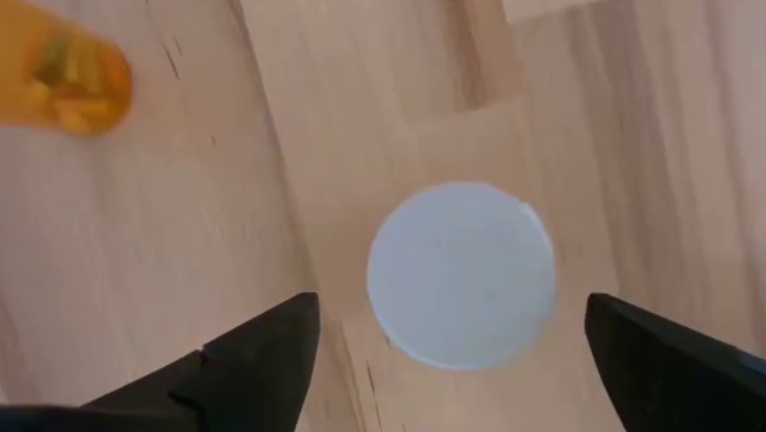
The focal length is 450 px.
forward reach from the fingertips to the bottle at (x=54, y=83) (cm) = 5.1
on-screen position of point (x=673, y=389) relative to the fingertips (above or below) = below
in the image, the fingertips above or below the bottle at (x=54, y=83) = below
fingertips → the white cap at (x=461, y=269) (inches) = 0.4
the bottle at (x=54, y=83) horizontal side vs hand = left
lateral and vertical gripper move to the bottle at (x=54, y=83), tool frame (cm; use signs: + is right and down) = (-12.5, -5.1)
